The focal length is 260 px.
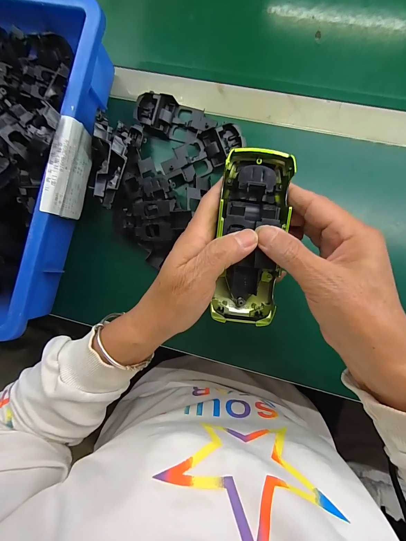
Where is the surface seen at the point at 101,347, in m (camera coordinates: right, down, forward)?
(-0.088, 0.067, 0.224)

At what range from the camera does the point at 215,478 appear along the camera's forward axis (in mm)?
194

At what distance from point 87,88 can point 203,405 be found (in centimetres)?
36.9

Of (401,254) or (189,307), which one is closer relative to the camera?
(189,307)

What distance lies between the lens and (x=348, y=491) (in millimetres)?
195

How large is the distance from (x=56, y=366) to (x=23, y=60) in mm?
366

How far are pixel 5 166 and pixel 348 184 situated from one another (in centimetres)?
38.2

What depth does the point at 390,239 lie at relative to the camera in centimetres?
30.5

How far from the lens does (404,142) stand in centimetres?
30.0

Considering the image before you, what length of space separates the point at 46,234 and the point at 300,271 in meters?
0.25

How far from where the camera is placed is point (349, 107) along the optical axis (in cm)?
30.6

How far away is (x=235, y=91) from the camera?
12.86 inches

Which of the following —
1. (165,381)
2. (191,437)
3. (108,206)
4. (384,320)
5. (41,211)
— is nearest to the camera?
(384,320)

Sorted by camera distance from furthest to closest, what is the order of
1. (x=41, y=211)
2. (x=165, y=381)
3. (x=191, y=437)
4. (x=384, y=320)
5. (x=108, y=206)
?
(x=165, y=381), (x=108, y=206), (x=41, y=211), (x=191, y=437), (x=384, y=320)

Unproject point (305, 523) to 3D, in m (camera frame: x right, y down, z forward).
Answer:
(0.064, 0.159, 0.162)

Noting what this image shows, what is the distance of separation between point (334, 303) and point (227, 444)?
0.484 ft

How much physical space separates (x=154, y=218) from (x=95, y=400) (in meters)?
0.19

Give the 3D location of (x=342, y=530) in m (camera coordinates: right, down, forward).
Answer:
(0.093, 0.172, 0.171)

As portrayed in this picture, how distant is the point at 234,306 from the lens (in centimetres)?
22.1

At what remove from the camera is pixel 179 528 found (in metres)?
0.16

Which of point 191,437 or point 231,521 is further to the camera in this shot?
point 191,437

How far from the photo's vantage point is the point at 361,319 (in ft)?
0.51

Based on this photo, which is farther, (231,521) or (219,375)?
(219,375)
